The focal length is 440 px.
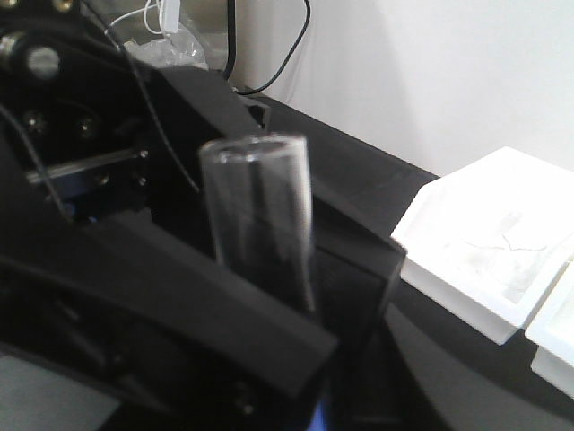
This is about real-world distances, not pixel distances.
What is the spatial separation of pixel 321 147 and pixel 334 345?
2.856ft

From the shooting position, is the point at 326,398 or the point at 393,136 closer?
the point at 326,398

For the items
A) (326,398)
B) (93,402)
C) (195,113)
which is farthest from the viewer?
(93,402)

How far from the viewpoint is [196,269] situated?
0.237 ft

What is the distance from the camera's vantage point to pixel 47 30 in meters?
0.100

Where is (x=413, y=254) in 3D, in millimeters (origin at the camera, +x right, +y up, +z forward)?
(149, -61, 514)

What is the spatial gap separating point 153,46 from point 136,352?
858 mm

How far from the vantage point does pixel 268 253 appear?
9.0cm

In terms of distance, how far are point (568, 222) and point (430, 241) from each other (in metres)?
0.182

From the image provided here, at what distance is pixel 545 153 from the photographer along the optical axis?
2.020ft

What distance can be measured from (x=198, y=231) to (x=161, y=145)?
0.083 ft

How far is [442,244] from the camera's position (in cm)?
55.0

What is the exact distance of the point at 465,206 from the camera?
0.562 metres

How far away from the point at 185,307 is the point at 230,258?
0.091 ft

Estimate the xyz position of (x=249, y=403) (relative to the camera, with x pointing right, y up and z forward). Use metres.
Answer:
(-0.005, -0.029, 0.063)

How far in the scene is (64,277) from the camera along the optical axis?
0.062m

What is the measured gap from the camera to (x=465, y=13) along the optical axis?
648 millimetres

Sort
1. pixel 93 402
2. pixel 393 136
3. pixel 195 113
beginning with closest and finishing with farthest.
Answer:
pixel 195 113, pixel 93 402, pixel 393 136

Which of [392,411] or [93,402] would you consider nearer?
[392,411]

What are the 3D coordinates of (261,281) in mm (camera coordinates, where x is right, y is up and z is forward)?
(-5, -16, 91)

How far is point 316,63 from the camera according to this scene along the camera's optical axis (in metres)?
0.907

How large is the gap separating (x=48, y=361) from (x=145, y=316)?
0.019 meters

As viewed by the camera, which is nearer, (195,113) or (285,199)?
(285,199)
